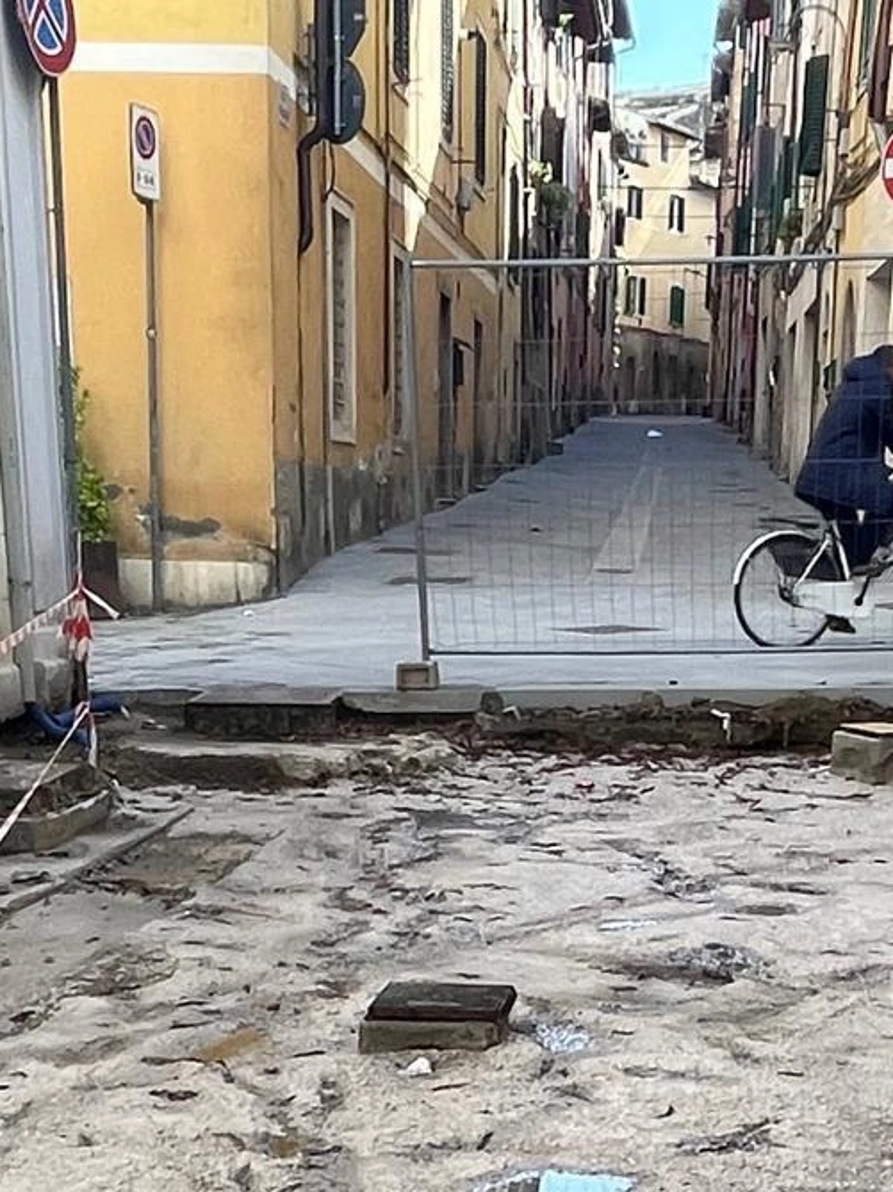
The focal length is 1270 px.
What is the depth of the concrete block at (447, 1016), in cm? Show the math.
Opposite edges: (362, 1017), (511, 1013)
Real size ≈ 34.4 cm
Apparent size = sqrt((511 - 362)^2 + (1017 - 1013)^2) = 149 px
Distance from the camera = focal length * real size / apparent size = 1270 * 34.4 / 149 = 293.2 cm
